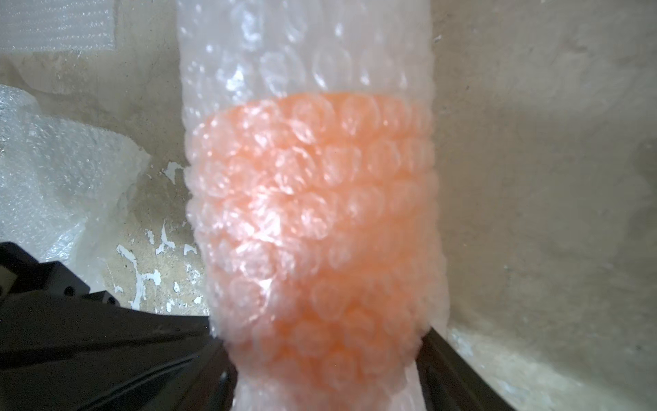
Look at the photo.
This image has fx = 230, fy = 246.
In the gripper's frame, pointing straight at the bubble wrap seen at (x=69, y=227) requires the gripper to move down.
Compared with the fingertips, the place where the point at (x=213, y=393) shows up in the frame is lower.
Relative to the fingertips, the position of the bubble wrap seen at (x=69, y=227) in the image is higher.
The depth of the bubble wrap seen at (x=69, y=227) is 26.7cm.
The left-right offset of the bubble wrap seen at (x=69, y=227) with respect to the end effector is 30.1cm to the left.
